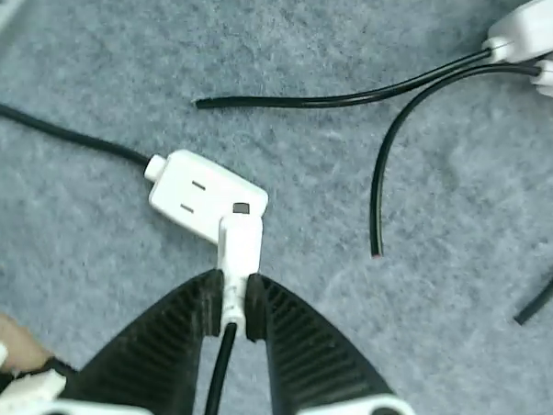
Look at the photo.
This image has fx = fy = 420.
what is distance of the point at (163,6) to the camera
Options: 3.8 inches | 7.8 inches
7.8 inches
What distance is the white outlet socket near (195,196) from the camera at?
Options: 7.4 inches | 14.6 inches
7.4 inches
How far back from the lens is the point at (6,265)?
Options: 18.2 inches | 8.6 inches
8.6 inches
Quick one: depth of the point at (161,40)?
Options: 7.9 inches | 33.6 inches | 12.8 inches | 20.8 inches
7.9 inches
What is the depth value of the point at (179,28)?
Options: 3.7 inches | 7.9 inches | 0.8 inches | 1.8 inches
7.9 inches
